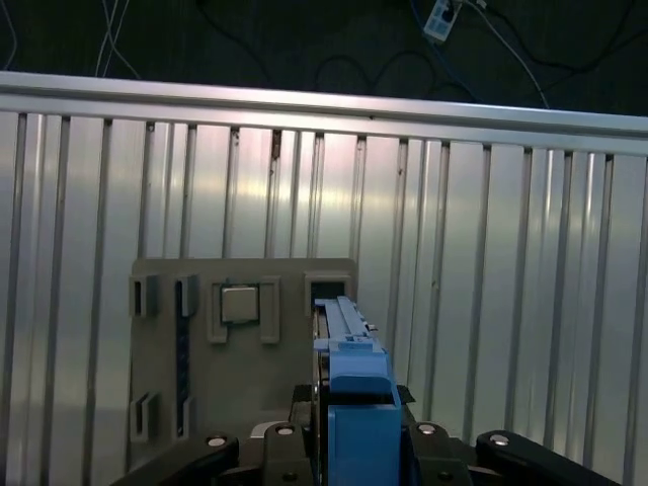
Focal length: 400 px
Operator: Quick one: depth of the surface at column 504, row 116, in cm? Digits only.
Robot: 37.7
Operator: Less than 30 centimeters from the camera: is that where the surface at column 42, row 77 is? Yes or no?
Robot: no
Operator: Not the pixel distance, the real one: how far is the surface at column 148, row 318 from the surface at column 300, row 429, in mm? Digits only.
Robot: 302
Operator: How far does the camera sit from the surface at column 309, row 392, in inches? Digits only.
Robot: 5.9
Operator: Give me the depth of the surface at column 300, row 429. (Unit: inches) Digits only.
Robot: 4.3
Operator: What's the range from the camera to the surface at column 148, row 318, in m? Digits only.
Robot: 0.369
